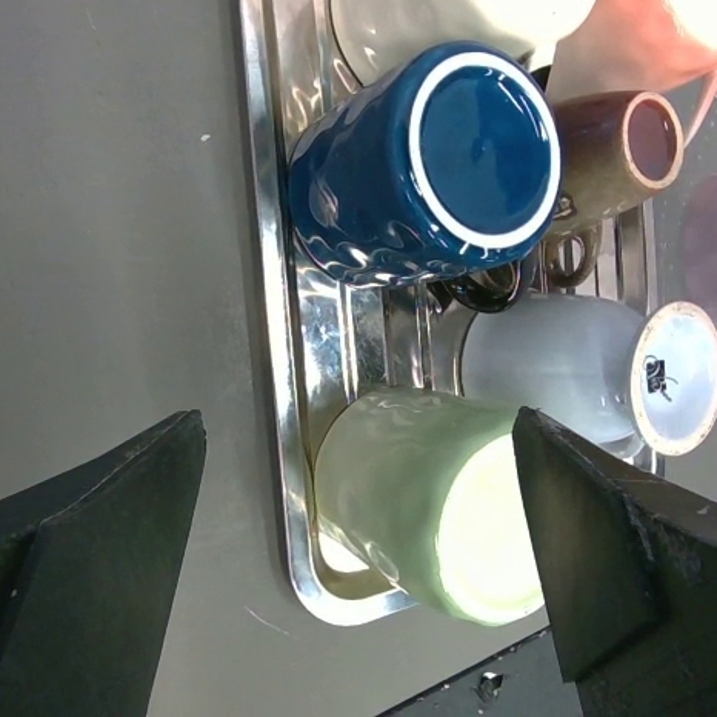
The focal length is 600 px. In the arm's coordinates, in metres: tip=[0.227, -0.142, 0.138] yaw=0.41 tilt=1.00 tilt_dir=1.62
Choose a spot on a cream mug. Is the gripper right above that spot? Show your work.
Cream mug: pixel (383, 20)
Going straight down, the gripper lands at: (221, 403)
Gap right in the image ≈ 0.056 m
Gap up in the image ≈ 0.160 m
Image right, in the arm's axes = (cos(yaw), sin(yaw)) = (cos(0.41), sin(0.41)) = (0.917, 0.399)
Image up, in the arm's axes = (-sin(yaw), cos(yaw)) = (-0.399, 0.917)
Move = gap right · image right + gap up · image up = 0.056 · (0.917, 0.399) + 0.160 · (-0.399, 0.917) = (-0.012, 0.169) m
New position = tip + move = (0.227, -0.142) + (-0.012, 0.169) = (0.215, 0.027) m
Length of the move = √((-0.012)² + 0.169²) = 0.169 m
Lined up (within 0.02 m)? 0.169 ≥ 0.02, so no
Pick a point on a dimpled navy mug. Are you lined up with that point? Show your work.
Dimpled navy mug: pixel (425, 179)
Going straight down, the gripper lands at: (221, 403)
Gap right in the image ≈ 0.046 m
Gap up in the image ≈ 0.078 m
Image right, in the arm's axes = (cos(yaw), sin(yaw)) = (cos(0.41), sin(0.41)) = (0.917, 0.399)
Image up, in the arm's axes = (-sin(yaw), cos(yaw)) = (-0.399, 0.917)
Move = gap right · image right + gap up · image up = 0.046 · (0.917, 0.399) + 0.078 · (-0.399, 0.917) = (0.011, 0.090) m
New position = tip + move = (0.227, -0.142) + (0.011, 0.090) = (0.238, -0.052) m
Length of the move = √(0.011² + 0.090²) = 0.091 m
Lined up (within 0.02 m)? 0.091 ≥ 0.02, so no
